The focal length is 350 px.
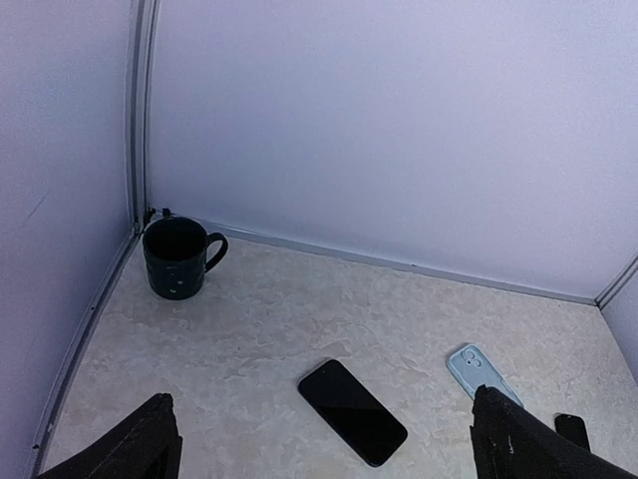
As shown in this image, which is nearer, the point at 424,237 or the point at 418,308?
the point at 418,308

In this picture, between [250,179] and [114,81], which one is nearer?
[114,81]

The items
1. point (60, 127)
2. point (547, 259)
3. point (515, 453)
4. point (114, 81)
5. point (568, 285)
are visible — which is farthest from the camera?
point (568, 285)

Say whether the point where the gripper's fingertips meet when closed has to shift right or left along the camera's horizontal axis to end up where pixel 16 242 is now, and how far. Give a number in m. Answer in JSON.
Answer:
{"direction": "left", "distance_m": 0.297}

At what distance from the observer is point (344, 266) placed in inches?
24.22

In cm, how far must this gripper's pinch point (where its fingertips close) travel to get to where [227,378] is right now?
35.0

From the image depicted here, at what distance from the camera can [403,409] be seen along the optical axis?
1.407 feet

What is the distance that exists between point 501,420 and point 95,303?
0.54 meters

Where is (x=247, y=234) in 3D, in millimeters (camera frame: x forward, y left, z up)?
(615, 128, 11)

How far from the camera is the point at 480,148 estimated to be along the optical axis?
51.8 centimetres

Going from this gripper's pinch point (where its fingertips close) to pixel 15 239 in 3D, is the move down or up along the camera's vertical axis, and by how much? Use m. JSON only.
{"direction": "up", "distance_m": 0.051}

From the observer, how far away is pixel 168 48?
41.1 cm

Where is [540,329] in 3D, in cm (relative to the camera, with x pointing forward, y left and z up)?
(62.3, -46.3, -18.8)

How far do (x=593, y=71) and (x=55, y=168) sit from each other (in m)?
0.77

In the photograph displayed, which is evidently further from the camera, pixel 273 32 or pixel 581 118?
pixel 581 118

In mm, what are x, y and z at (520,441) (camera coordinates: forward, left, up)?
(64, -47, -47)

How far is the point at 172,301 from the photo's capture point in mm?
462

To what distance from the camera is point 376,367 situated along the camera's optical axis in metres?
0.47

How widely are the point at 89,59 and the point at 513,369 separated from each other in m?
0.77

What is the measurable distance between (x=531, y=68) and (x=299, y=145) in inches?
15.09

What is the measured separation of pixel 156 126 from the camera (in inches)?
19.21

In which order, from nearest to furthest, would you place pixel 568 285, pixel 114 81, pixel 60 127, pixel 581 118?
1. pixel 60 127
2. pixel 114 81
3. pixel 581 118
4. pixel 568 285

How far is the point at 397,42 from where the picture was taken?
1.368ft

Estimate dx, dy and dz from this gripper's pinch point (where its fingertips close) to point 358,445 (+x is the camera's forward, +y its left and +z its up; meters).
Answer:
(0.276, -0.044, -0.194)

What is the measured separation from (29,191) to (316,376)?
0.40m

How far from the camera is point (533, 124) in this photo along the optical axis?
48.4 cm

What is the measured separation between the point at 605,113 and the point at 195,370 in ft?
2.53
